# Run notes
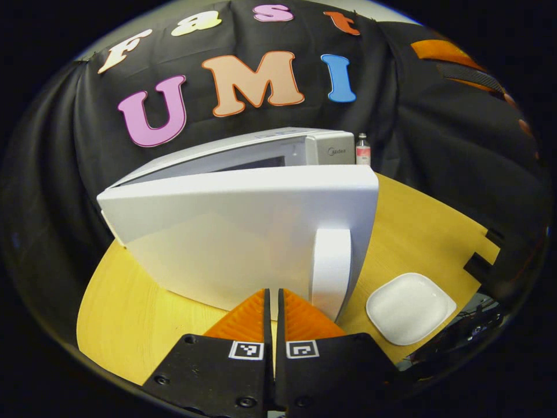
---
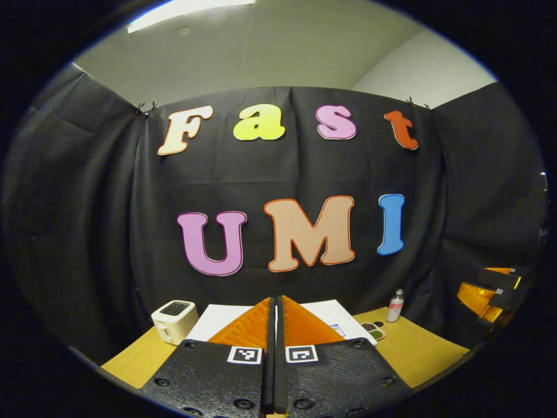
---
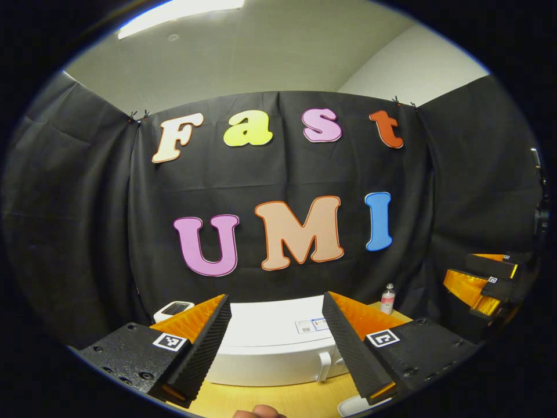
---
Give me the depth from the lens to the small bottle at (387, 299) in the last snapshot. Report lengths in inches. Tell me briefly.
Estimated at 22.9 inches.
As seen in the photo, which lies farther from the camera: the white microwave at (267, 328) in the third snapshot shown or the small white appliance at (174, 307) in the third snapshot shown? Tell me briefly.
The small white appliance, by depth.
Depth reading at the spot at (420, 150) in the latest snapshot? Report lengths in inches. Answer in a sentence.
It's about 31.2 inches away.
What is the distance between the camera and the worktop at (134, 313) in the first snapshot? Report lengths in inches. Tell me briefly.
Somewhere near 8.7 inches.
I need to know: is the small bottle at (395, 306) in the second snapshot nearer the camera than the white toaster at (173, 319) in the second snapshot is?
nope
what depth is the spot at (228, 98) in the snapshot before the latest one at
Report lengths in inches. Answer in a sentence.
I'd estimate 29.4 inches.
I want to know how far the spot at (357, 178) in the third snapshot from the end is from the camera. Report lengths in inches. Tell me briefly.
Looks like 4.0 inches.
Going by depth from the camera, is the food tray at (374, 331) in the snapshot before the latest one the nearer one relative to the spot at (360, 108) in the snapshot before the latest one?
yep
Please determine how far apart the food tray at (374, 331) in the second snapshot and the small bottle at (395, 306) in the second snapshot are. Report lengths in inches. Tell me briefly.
approx 5.5 inches
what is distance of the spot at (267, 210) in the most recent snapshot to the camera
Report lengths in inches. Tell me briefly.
28.7 inches or so.
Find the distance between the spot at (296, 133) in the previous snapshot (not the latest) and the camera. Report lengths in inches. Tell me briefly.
Approximately 28.5 inches.
